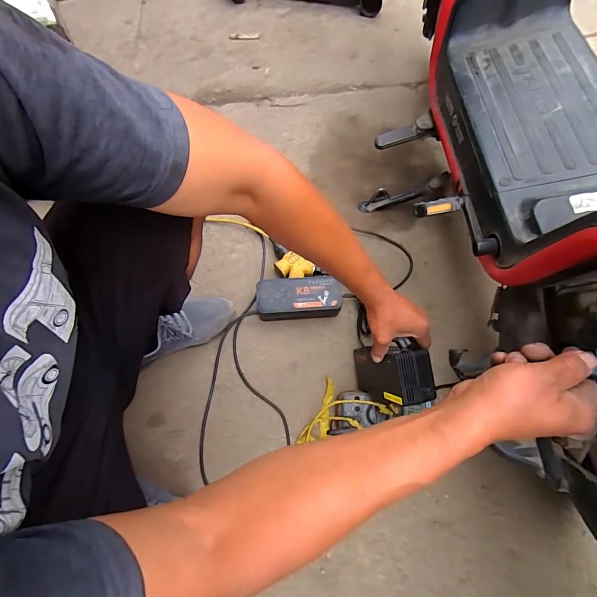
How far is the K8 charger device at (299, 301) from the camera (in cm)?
72.3
